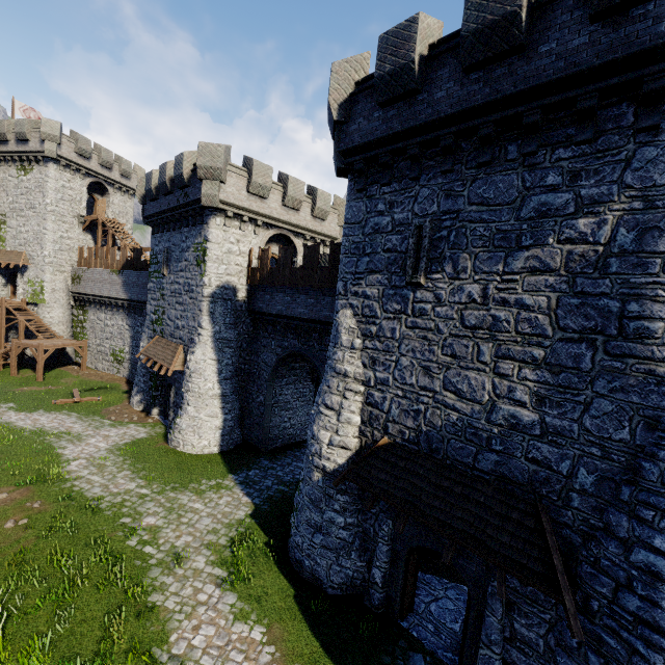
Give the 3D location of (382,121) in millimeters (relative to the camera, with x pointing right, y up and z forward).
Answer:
(1520, 6379, 10031)

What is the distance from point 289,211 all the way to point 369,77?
11.9 meters

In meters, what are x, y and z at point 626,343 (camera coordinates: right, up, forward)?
(5.77, -0.21, 6.54)

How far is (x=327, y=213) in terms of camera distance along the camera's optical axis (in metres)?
23.5

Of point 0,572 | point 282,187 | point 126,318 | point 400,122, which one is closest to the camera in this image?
point 400,122

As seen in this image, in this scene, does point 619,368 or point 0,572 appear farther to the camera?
point 0,572

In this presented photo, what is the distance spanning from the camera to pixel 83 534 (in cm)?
1210

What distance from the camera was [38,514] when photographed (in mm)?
12867

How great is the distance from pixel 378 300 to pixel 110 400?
82.4 feet

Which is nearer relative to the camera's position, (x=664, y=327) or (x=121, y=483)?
(x=664, y=327)

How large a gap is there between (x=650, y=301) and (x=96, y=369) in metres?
40.8

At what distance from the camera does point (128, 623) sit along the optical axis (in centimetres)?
907

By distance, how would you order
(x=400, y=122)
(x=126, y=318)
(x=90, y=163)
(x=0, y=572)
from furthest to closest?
(x=90, y=163) → (x=126, y=318) → (x=0, y=572) → (x=400, y=122)

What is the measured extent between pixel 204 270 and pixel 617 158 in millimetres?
17987

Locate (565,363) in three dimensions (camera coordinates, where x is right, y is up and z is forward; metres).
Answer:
(5.05, -0.66, 7.20)

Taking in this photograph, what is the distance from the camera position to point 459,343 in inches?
347

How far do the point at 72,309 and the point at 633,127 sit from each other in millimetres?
44697

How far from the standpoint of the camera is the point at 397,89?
9312 mm

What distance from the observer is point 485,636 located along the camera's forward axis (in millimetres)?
8047

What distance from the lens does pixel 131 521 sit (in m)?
13.1

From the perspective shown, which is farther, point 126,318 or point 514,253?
point 126,318

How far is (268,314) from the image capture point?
19.4m

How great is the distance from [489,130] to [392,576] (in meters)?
12.6
